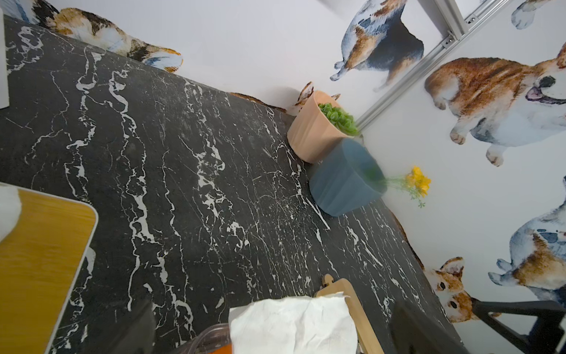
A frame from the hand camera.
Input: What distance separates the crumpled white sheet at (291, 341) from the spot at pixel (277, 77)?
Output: 0.555 m.
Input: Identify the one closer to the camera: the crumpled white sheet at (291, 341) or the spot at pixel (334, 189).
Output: The crumpled white sheet at (291, 341).
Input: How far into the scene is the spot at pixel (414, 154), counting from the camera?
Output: 0.788 m.
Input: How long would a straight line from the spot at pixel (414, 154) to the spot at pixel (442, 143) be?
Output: 0.080 m.
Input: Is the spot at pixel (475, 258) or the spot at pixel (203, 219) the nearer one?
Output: The spot at pixel (203, 219).
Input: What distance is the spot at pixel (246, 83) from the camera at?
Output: 0.607 m.
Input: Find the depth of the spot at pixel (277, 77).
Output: 0.625 m.
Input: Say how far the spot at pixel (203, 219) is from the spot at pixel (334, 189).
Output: 0.268 m.
